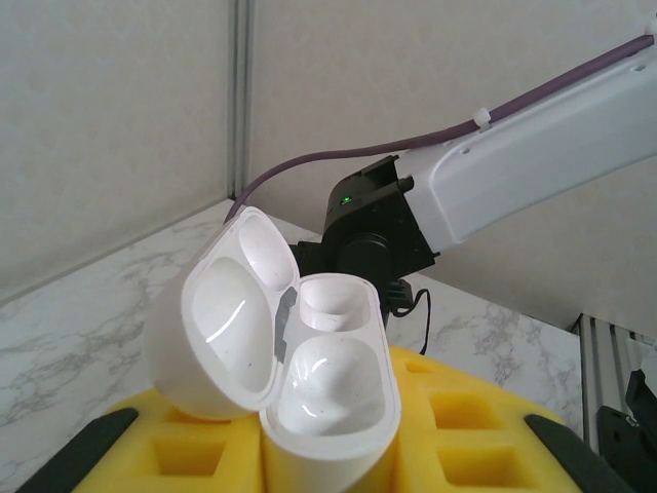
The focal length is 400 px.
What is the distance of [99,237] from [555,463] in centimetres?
72.6

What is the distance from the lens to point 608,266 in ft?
2.069

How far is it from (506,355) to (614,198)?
0.286 metres

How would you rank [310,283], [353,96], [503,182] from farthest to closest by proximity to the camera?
[353,96]
[503,182]
[310,283]

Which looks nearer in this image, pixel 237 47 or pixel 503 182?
pixel 503 182

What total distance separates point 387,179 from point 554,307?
1.925 ft

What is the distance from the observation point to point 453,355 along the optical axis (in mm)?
551

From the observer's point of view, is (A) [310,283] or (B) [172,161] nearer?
(A) [310,283]

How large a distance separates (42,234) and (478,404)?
66.3 cm

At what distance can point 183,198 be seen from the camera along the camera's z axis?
31.26 inches

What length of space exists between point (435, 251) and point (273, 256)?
17.6cm

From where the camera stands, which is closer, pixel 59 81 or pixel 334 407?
pixel 334 407

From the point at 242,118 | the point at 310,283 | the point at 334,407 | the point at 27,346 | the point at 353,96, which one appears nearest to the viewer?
the point at 334,407

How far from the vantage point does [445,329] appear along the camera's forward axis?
0.598 metres

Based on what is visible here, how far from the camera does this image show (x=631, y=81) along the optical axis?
0.201m

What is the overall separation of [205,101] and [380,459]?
2.618 feet

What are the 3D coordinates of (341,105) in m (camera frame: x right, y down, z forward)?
(0.027, -0.258, 0.735)

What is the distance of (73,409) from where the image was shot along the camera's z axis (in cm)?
40.9

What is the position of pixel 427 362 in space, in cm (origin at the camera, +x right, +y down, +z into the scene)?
(1.9, 2.2, 7.6)

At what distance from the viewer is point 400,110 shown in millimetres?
687

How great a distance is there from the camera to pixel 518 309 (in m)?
0.730

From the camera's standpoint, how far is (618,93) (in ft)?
0.663

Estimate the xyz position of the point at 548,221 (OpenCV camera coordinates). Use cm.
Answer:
(36.1, -4.0, 64.5)
